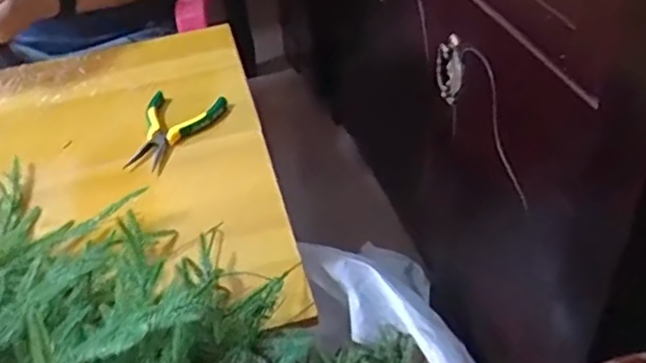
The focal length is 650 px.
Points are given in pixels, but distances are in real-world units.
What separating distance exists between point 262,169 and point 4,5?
1.431 feet

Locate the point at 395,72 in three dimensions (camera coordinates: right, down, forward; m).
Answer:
(0.128, -0.192, 1.146)

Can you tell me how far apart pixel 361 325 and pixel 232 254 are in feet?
1.231

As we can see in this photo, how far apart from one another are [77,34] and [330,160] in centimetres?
83.6

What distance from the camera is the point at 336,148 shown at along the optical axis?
1.731 meters

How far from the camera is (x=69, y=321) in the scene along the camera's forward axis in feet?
1.601

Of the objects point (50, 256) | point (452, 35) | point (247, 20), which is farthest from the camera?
point (247, 20)

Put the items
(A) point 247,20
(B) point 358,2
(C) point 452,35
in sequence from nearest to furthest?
(C) point 452,35
(B) point 358,2
(A) point 247,20

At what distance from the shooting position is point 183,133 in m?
0.818

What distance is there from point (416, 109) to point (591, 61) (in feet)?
0.972

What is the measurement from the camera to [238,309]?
53.7 centimetres

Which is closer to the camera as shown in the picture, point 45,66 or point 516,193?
point 516,193

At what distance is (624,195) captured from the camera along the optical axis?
0.579 m

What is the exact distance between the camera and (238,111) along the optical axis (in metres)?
0.839

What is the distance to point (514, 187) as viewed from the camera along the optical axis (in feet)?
2.231

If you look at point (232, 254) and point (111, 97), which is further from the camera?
point (111, 97)

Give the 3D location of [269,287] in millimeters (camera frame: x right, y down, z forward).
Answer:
(-47, 93, 566)

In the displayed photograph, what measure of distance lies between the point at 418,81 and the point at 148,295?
63.1 cm

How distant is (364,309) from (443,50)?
40.6cm

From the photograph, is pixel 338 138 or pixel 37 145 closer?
pixel 37 145

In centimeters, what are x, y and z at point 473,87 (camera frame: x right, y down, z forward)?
(17.0, -10.6, 73.2)

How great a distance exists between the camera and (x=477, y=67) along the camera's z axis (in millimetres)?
714

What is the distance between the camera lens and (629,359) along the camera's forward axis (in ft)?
1.042
